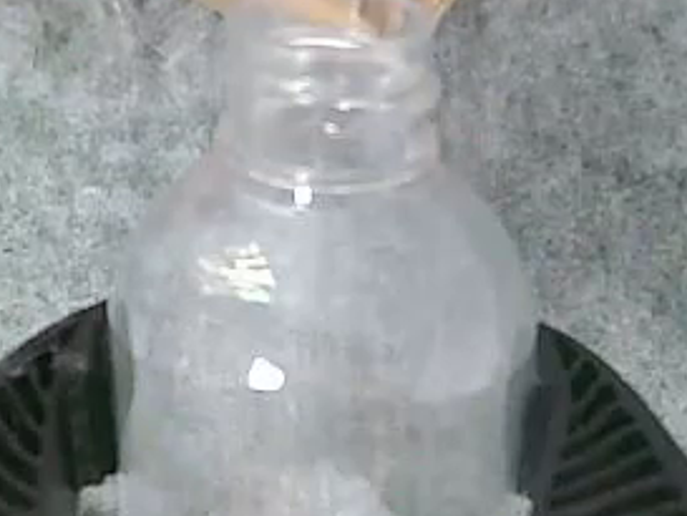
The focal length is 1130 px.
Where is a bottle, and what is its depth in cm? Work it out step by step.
Pixel: (323, 305)
Edges: (119, 378), (522, 378)
Size in the image = 522 - 119 = 403 px
Physical size: about 4.3 cm
Depth = focal length * physical size / size in the image = 1130 * 4.3 / 403 = 12.1 cm
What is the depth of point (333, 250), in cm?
11.8
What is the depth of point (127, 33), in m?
0.20
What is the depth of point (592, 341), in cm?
21.3
